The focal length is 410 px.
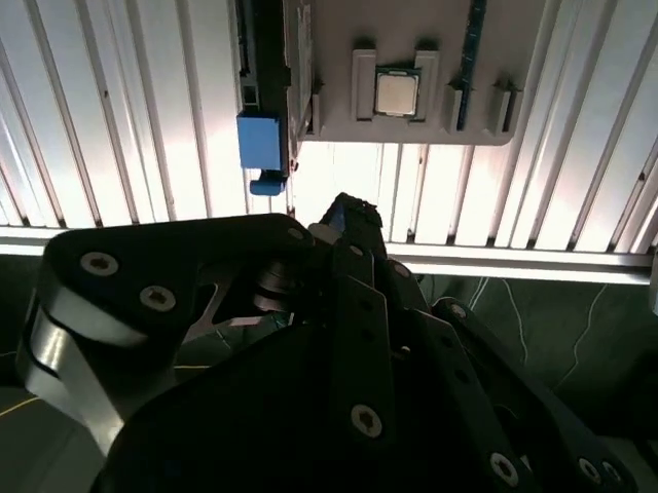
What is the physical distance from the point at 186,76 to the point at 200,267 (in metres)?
0.306

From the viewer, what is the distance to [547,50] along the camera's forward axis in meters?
0.313

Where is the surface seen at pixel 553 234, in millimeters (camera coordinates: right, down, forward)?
(222, -10, 398)

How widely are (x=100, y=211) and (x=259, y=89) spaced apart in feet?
0.979

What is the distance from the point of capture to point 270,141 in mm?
199

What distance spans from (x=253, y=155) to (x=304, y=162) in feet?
0.565

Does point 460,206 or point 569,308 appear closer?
point 460,206

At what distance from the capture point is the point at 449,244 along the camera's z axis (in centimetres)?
41.2

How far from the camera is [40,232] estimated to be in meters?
0.425

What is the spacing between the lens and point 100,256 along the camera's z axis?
7.4 cm

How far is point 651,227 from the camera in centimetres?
38.8

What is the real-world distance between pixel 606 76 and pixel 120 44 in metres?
0.391

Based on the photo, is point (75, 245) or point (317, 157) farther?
point (317, 157)

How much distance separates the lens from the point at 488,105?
1.073 ft

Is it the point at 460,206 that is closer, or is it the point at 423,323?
the point at 423,323

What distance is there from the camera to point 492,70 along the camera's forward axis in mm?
316

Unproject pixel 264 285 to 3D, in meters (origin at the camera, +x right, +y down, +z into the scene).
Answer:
(-0.016, 0.011, 0.107)

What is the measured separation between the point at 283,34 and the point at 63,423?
1.851m

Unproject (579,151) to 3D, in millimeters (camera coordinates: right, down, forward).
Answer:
(221, -82, 354)

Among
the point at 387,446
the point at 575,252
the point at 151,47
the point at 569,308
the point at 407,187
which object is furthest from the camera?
the point at 569,308

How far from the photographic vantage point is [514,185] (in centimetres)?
37.3

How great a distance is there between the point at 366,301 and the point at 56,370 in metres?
0.064

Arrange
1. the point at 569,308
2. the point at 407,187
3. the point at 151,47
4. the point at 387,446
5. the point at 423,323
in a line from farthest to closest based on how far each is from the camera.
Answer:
1. the point at 569,308
2. the point at 407,187
3. the point at 151,47
4. the point at 423,323
5. the point at 387,446
